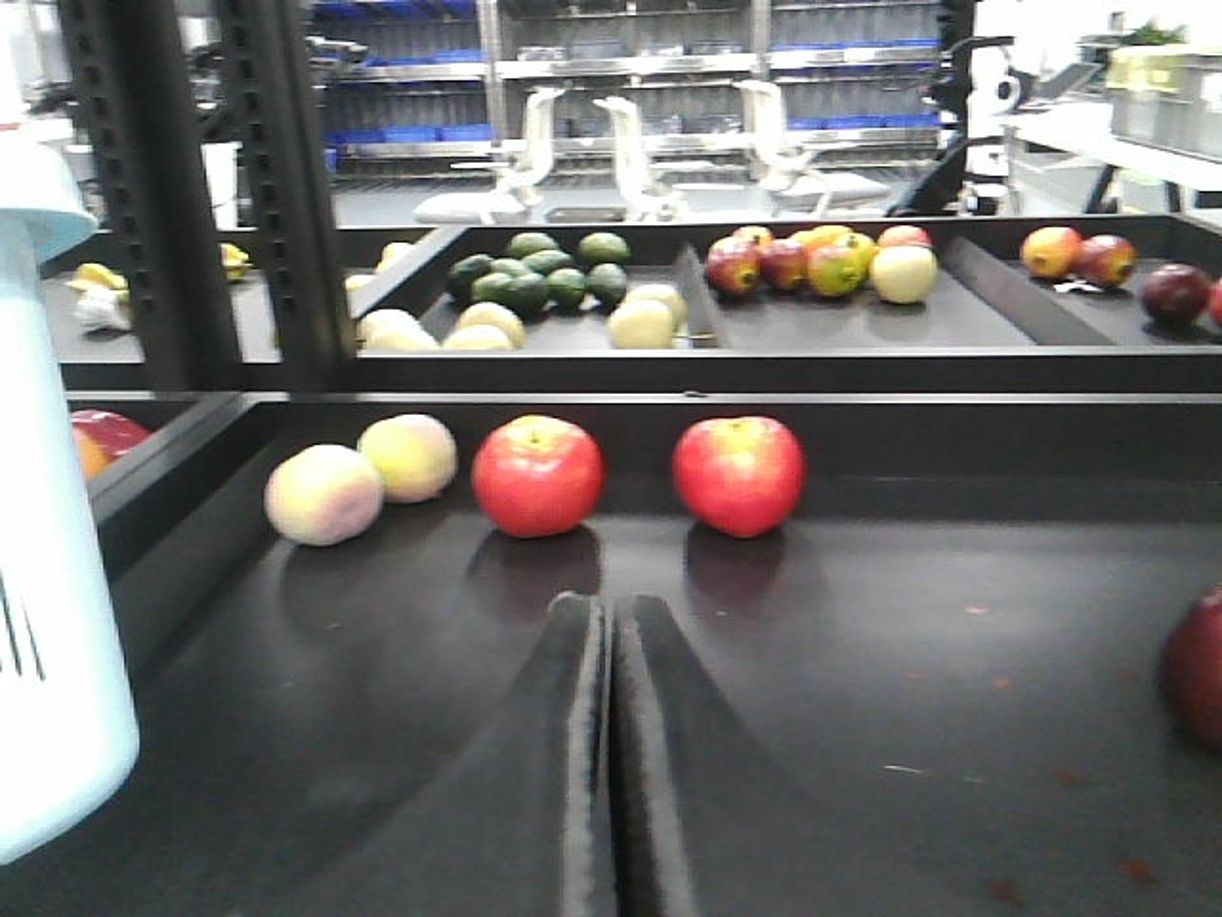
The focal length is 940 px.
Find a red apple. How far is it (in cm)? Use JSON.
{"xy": [739, 467], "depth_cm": 69.7}
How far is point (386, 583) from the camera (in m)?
0.69
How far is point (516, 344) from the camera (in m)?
1.11
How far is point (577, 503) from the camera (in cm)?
72.2
